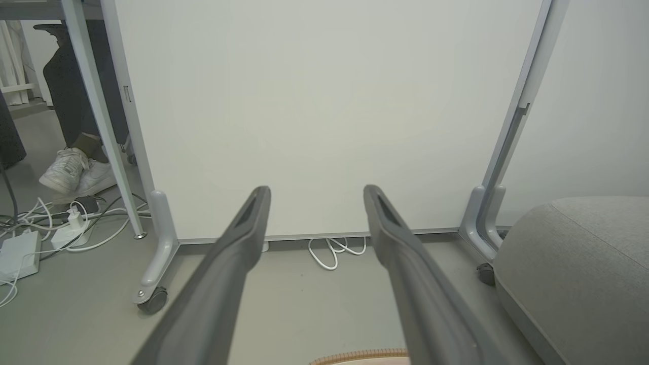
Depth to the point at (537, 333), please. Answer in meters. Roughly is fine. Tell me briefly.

Approximately 0.49m.

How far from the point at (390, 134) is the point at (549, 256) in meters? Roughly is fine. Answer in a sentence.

I get 0.43m.

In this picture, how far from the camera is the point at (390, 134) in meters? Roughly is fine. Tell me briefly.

Depth: 0.67m.

